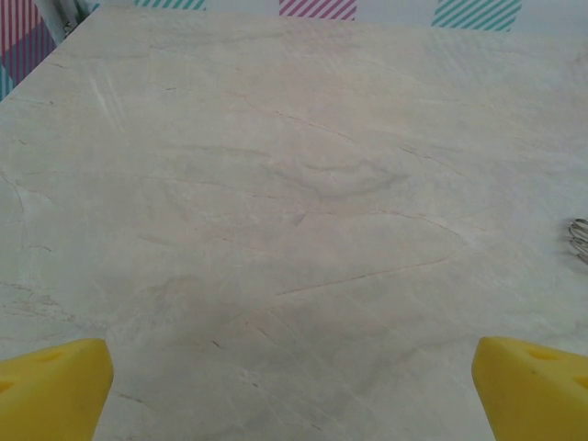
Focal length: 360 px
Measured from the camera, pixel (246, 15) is 40 cm away.
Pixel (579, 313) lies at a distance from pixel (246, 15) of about 41 cm.
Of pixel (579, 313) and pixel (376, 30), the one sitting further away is pixel (376, 30).
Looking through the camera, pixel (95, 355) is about 9 cm away.
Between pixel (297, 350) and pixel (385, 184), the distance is 13 cm.
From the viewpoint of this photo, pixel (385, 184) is 24 cm away.
